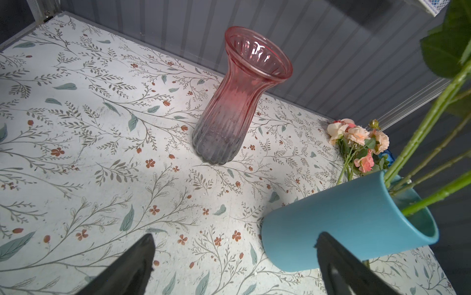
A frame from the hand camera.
### Reading the picture as a north-up map, is the thin green stem seen at [398, 165] further south than the blue vase seen at [354, 210]?
A: no
B: yes
A

### Trimming one side off the image so that the blue vase seen at [354, 210] stays in, which side goes, the right or left?
A: right
B: left
B

